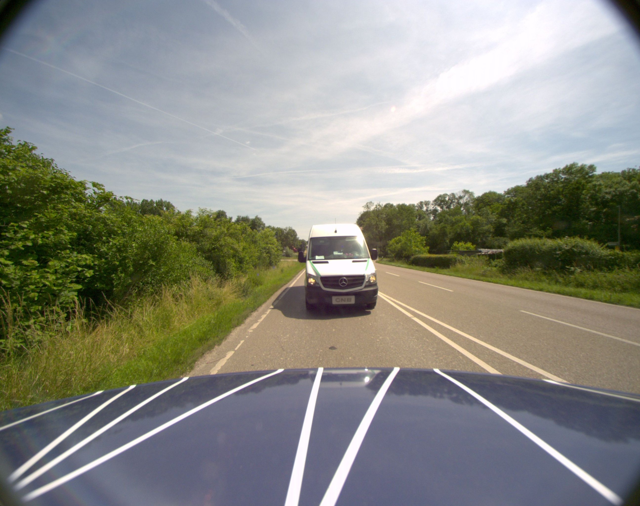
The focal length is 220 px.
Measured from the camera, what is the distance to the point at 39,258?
386cm

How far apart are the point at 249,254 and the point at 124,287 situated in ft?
34.9

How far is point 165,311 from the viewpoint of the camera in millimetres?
5556

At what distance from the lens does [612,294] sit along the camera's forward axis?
8239 mm

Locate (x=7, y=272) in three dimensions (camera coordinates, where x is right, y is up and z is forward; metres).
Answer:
(-4.79, -0.26, 3.43)

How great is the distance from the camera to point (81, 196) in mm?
4923

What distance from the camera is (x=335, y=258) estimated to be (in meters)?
7.01

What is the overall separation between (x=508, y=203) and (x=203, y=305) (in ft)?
240

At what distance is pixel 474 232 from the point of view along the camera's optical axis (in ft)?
190

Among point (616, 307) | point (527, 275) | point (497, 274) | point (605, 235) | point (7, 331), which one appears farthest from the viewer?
point (605, 235)

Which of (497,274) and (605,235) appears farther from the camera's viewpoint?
(605,235)

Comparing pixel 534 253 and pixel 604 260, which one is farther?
pixel 534 253

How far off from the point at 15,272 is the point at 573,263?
18357mm

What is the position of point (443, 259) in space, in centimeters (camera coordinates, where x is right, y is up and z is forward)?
(1212, -38, 2233)

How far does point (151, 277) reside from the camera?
18.2 ft

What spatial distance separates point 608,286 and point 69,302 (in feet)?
52.6

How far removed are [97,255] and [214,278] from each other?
590 centimetres

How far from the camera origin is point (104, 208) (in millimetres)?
5043

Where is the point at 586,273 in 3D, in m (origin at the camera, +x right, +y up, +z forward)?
(12.37, -0.84, 10.46)

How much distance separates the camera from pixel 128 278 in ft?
15.7

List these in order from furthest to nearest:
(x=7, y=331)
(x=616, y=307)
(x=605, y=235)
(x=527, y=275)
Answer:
(x=605, y=235) → (x=527, y=275) → (x=616, y=307) → (x=7, y=331)

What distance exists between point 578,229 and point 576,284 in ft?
151

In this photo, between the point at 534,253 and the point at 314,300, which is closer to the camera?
the point at 314,300
